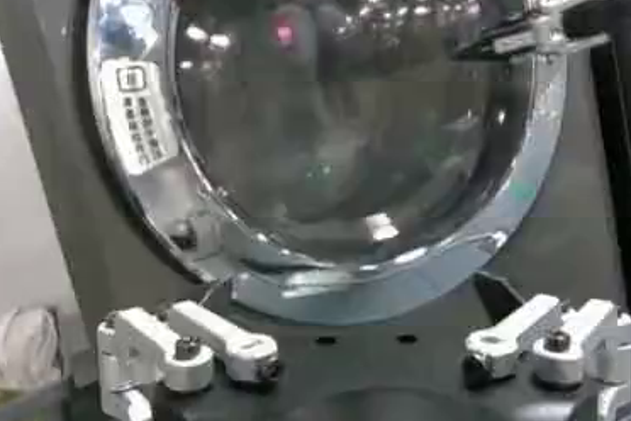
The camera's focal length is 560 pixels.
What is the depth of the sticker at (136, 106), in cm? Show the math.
True size ≈ 10.3 cm
Edge pixels: (125, 61), (151, 168)
Size in pixels = √((151 − 125)² + (168 − 61)²) = 110 px
Depth = focal length × true size ÷ size in pixels = 560 × 10.3 ÷ 110 = 52.4 cm
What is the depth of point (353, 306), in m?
0.60
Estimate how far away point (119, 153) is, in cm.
52.8
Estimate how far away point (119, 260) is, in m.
0.57
